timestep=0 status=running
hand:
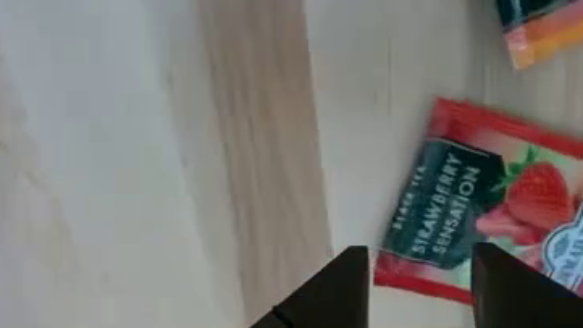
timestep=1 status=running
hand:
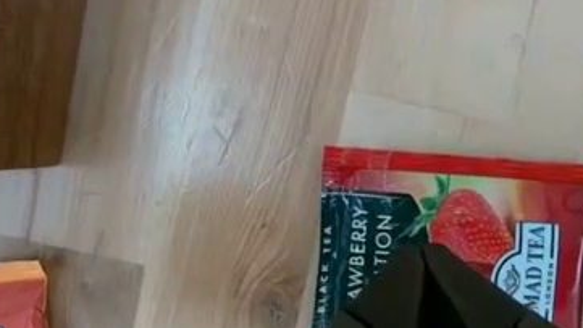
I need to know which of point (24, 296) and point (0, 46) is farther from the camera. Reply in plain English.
Of the two, point (24, 296) and point (0, 46), the farther is point (24, 296).

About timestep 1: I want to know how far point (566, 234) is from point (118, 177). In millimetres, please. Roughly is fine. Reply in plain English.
Going straight from point (566, 234) to point (118, 177) covers 123mm.

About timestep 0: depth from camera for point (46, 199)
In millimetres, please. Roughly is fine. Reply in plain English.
From the lens, point (46, 199) is about 179mm away.

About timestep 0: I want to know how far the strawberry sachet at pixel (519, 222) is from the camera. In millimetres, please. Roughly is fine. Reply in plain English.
The camera sees the strawberry sachet at pixel (519, 222) at a depth of 156mm.

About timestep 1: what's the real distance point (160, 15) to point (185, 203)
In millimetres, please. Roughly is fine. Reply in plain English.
Point (160, 15) and point (185, 203) sit about 50mm from each other.

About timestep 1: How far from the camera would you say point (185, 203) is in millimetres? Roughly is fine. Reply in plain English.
Along the camera's viewing axis, point (185, 203) is 147mm out.

